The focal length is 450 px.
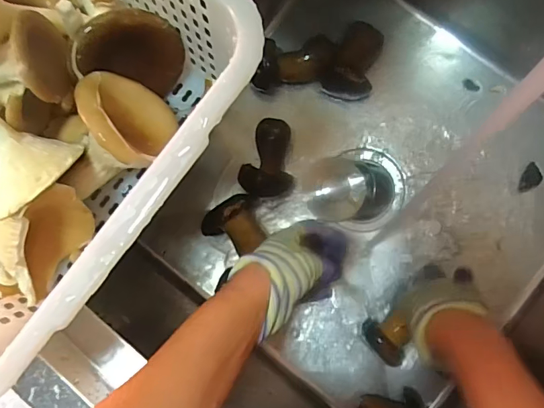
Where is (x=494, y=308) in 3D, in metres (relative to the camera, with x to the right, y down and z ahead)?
(0.283, 0.133, 0.577)

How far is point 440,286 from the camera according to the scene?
511 mm

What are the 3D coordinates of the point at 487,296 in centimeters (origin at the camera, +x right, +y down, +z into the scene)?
(27.4, 11.8, 57.9)

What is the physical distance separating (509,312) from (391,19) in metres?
0.405

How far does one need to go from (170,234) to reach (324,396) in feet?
0.975

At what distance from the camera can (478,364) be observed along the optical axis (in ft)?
1.161

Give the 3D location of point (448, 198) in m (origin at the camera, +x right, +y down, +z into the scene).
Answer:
(0.232, -0.007, 0.594)

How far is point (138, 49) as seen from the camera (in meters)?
0.326

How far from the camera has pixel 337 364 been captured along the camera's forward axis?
1.948ft

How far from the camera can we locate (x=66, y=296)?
258mm

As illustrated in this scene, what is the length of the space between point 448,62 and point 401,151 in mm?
132

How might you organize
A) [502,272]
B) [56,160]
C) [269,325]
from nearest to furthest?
[56,160]
[269,325]
[502,272]

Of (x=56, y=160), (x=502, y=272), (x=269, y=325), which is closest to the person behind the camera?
(x=56, y=160)

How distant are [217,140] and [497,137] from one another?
1.209 feet

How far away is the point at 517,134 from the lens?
1.912 feet

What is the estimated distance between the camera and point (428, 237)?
59.3 cm

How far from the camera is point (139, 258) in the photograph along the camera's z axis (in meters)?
0.603

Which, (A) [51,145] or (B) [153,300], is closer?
(A) [51,145]

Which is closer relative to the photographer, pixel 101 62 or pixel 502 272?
pixel 101 62

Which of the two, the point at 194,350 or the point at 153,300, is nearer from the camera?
the point at 194,350

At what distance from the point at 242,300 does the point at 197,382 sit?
6.7 cm

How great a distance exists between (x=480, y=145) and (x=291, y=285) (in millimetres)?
366

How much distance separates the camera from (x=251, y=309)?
0.348 meters
